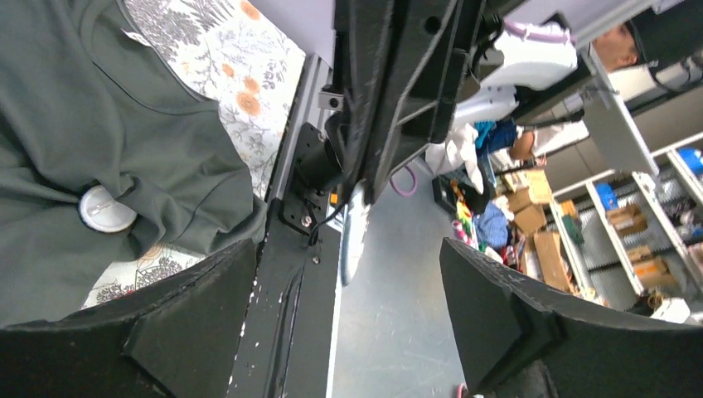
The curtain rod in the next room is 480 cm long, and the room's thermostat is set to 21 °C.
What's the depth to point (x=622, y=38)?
45.6 inches.
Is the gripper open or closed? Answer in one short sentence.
The gripper is open.
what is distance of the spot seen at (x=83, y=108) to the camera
12.4 inches.
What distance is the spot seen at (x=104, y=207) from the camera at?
11.7 inches.
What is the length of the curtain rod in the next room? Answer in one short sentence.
The curtain rod is 480 cm long.
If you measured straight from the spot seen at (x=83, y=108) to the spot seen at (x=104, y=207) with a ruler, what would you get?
3.7 inches.
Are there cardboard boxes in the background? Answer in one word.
Yes
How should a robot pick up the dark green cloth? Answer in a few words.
Pinch a loose fold gently.
